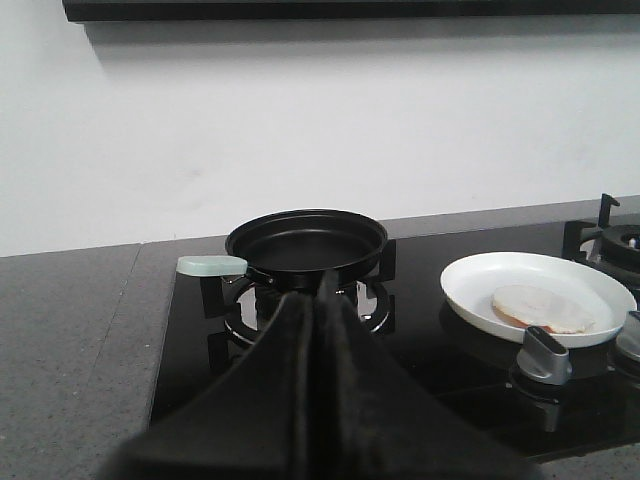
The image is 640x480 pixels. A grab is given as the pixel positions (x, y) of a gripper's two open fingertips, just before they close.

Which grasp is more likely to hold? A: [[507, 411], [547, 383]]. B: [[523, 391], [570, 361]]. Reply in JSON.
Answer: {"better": "B", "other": "finger_hits_object"}

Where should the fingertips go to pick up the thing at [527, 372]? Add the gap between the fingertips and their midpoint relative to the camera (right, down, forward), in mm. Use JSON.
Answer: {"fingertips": [[499, 354], [582, 391]], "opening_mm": 68, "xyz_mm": [178, 126, 404]}

